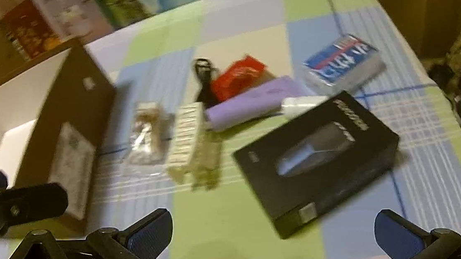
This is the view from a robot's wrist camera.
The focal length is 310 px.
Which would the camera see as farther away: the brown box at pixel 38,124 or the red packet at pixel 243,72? My answer is the red packet.
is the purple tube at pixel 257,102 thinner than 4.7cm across Yes.
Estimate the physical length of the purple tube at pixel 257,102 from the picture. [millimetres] 117mm end to end.
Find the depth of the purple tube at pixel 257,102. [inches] It's about 13.6in away.
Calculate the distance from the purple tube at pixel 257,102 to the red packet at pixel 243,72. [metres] About 0.050m.
